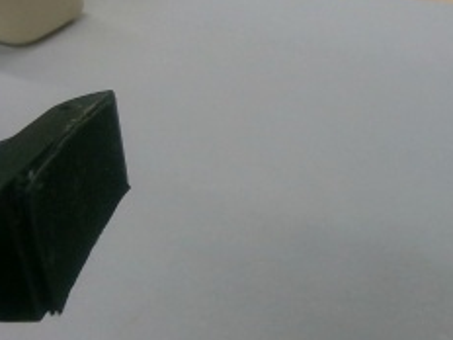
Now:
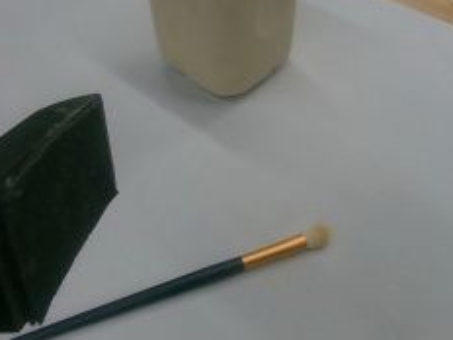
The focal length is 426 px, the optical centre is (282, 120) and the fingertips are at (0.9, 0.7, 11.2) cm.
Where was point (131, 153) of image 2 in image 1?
out of view
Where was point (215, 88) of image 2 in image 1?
[6, 37]
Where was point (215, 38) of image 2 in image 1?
out of view
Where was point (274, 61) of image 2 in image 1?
[65, 11]
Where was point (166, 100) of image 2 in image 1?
out of view
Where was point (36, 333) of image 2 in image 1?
out of view
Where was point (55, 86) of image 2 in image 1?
out of view
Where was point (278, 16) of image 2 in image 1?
out of view
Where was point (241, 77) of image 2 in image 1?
[26, 18]
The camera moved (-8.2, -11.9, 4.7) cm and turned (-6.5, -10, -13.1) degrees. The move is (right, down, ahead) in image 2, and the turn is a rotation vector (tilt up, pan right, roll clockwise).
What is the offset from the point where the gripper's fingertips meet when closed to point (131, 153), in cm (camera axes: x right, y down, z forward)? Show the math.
Same point in image 1: out of view, so can't triangulate
Estimated depth ≈ 26.5 cm
Right of the camera = (x − centre x) × depth ÷ focal length = (131 − 282) × 26.5 ÷ 426 = -9.4 cm
Down from the camera = (y − centre y) × depth ÷ focal length = (153 − 120) × 26.5 ÷ 426 = 2.1 cm
From the fingertips = (right, down, depth) − fingertips = (-9.4, 2.1, 26.5) − (0.9, 0.7, 11.2) = (-10.3, 1.4, 15.3) cm
Between the fingers? no
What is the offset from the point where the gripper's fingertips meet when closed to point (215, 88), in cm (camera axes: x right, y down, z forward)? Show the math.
Same point in image 1: (6, 37)
Lens distortion: small
Corrected for the turn = (6, 37) rotated by (6.5, 10, 13.1) degrees = (123, -55)
Shift in y = -55 − 88 = -143 px
Pixels from centre = -55 − 120 = -175 px
Depth = (focal length × move down − pixels from centre × move ahead) ÷ shift = (426 × (-11.9) − (-175) × 4.7) ÷ (-143) = (-5069.4 − (-822.5)) ÷ (-143) = -4246.9 ÷ (-143) = 29.7 cm
Right of the camera = (x − centre x) × depth ÷ focal length = (215 − 282) × 29.7 ÷ 426 = -4.7 cm
Down from the camera = (y − centre y) × depth ÷ focal length = (88 − 120) × 29.7 ÷ 426 = -2.2 cm
From the fingertips = (right, down, depth) − fingertips = (-4.7, -2.2, 29.7) − (0.9, 0.7, 11.2) = (-5.6, -2.9, 18.5) cm
Between the fingers? no
